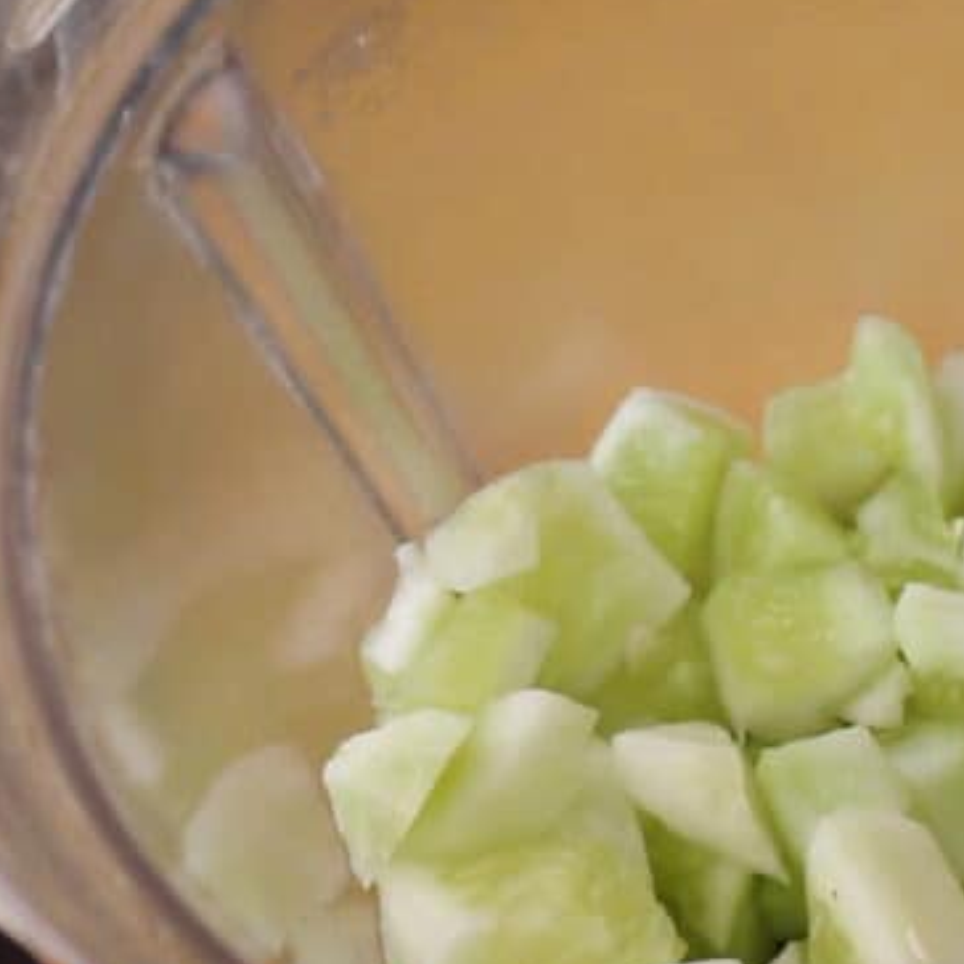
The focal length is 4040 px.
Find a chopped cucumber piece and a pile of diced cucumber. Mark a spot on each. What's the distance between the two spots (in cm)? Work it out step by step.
Chopped cucumber piece: at (530, 909), depth ≈ 36.4 cm
Pile of diced cucumber: at (846, 766), depth ≈ 37.1 cm
Difference in the image plane ≈ 3.2 cm
Depth difference = 37.1 − 36.4 = 0.7 cm
Total distance = √(difference in the image plane² + depth difference²) = √(3.2² + 0.7²) = 3.3 cm
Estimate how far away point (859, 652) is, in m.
0.379
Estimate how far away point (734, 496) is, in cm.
39.6
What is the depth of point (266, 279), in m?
0.393
